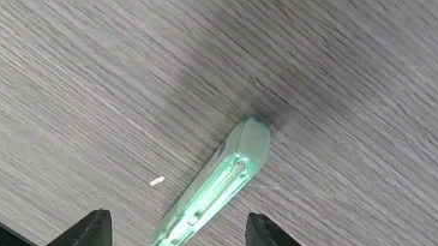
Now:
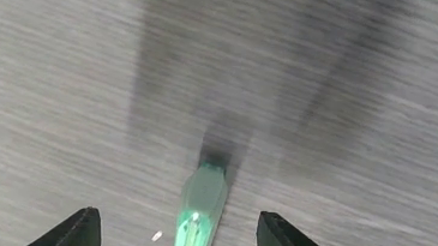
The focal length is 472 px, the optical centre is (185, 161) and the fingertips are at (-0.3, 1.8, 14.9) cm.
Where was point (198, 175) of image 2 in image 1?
[249, 126]
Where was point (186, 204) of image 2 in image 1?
[237, 148]
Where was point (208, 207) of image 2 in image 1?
[258, 152]
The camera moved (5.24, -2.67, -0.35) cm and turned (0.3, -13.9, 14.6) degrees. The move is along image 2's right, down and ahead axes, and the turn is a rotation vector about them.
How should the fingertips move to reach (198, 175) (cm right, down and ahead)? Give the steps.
Same point in image 1: (249, 126)
Lens distortion: small
Corrected for the turn = (249, 126) rotated by (-0.3, 13.9, -14.6) degrees = (359, 95)
Shift in x = 359 - 198 = 161 px
Pixels from centre = 359 - 185 = 174 px
Depth = (focal length * move right - pixels from centre * move ahead) / shift = (472 * 5.24 - 174 * (-0.35)) / 161 = (2473.28 - (-60.9)) / 161 = 2534.18 / 161 = 15.7 cm
Right of the camera = (x - centre x) * depth / focal length = (198 - 185) * 15.7 / 472 = 0.4 cm
Down from the camera = (y - centre y) * depth / focal length = (175 - 161) * 15.7 / 472 = 0.5 cm
From the fingertips = (right, down, depth) - fingertips = (0.4, 0.5, 15.7) - (-0.3, 1.8, 14.9) = (0.7, -1.3, 0.8) cm
Between the fingers? no
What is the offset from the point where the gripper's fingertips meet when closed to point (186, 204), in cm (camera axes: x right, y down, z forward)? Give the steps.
Same point in image 1: (237, 148)
Lens distortion: small
Corrected for the turn = (237, 148) rotated by (-0.3, 13.9, -14.6) degrees = (352, 121)
Shift in x = 352 - 186 = 166 px
Pixels from centre = 352 - 185 = 167 px
Depth = (focal length * move right - pixels from centre * move ahead) / shift = (472 * 5.24 - 167 * (-0.35)) / 166 = (2473.28 - (-58.45)) / 166 = 2531.73 / 166 = 15.3 cm
Right of the camera = (x - centre x) * depth / focal length = (186 - 185) * 15.3 / 472 = 0.0 cm
Down from the camera = (y - centre y) * depth / focal length = (204 - 161) * 15.3 / 472 = 1.4 cm
From the fingertips = (right, down, depth) - fingertips = (0.0, 1.4, 15.3) - (-0.3, 1.8, 14.9) = (0.3, -0.4, 0.4) cm
Between the fingers? yes
